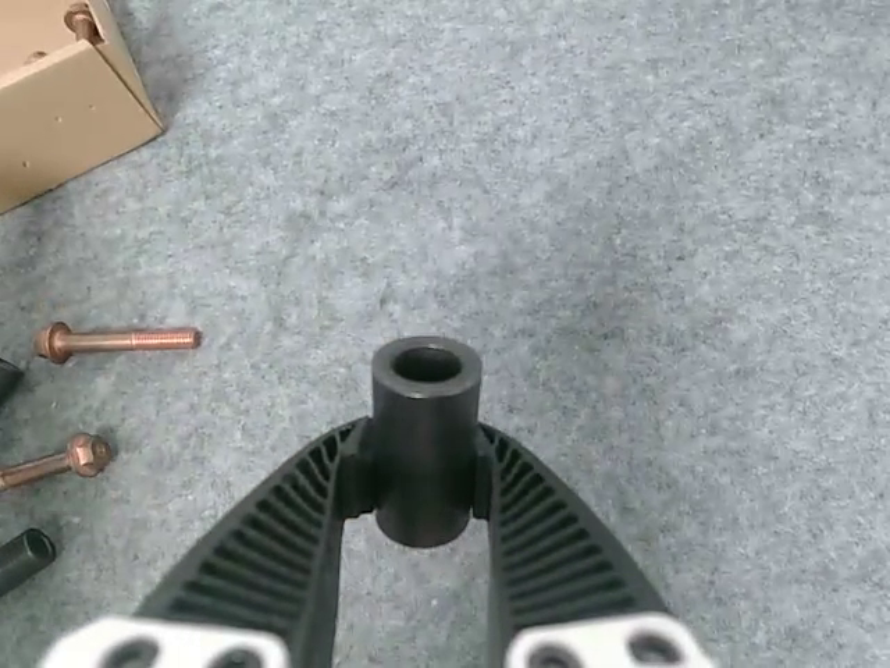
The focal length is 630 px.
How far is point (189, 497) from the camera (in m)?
0.286
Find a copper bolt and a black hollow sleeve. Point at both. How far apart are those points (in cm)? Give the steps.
Copper bolt: pixel (57, 341), depth ≈ 30.2 cm
Black hollow sleeve: pixel (29, 553), depth ≈ 26.6 cm
Difference in the image plane ≈ 9.0 cm
Depth difference = 30.2 − 26.6 = 3.6 cm
Total distance = √(difference in the image plane² + depth difference²) = √(9.0² + 3.6²) = 9.7 cm
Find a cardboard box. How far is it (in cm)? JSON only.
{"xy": [75, 107], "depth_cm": 31.3}
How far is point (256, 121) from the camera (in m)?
0.356
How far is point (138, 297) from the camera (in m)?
0.322
